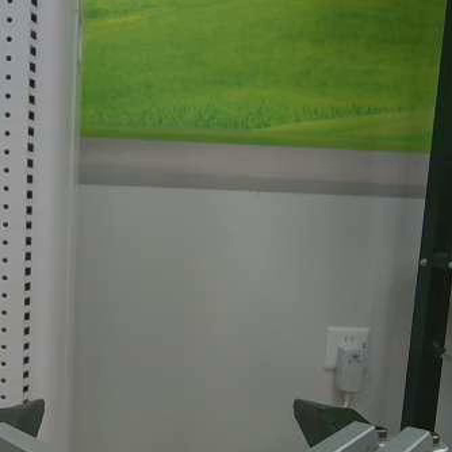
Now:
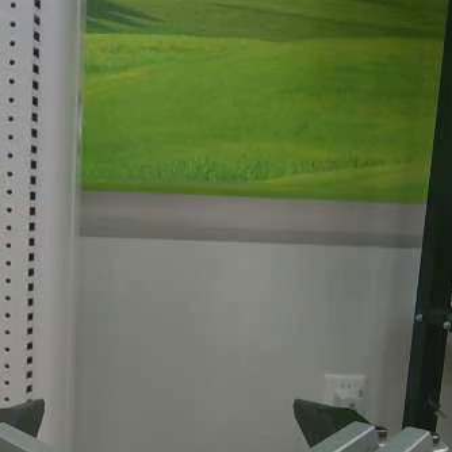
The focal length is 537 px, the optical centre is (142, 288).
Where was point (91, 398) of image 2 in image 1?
[90, 351]
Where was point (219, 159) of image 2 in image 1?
[220, 105]
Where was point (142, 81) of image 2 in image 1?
[142, 26]
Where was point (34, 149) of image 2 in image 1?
[33, 37]
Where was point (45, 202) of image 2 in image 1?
[44, 93]
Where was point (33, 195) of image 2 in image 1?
[32, 86]
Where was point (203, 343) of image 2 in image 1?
[204, 294]
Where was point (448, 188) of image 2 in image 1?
out of view
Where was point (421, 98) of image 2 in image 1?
[425, 44]
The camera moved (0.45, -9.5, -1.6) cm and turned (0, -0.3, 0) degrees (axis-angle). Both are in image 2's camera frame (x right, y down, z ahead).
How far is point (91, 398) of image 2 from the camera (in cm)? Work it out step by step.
In image 1: (90, 351)
Lens distortion: small
Without the rotation = (90, 351) rotated by (0, 0.3, 0) degrees = (93, 351)
Parallax in y = 351 - 398 = -47 px
Pixels from centre = 351 - 288 = 63 px
Depth = (focal length * move down - pixels from centre * move ahead) / parallax = (537 * (-9.5) - 63 * (-1.6)) / (-47) = (-5101.5 - (-100.8)) / (-47) = -5000.7 / (-47) = 106.4 cm
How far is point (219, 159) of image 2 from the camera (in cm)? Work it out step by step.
In image 1: (220, 105)
Lens distortion: small
Without the rotation = (220, 105) rotated by (0, 0.3, 0) degrees = (223, 105)
Parallax in y = 105 - 159 = -54 px
Pixels from centre = 105 - 288 = -183 px
Depth = (focal length * move down - pixels from centre * move ahead) / parallax = (537 * (-9.5) - (-183) * (-1.6)) / (-54) = (-5101.5 - 292.8) / (-54) = -5394.3 / (-54) = 99.9 cm
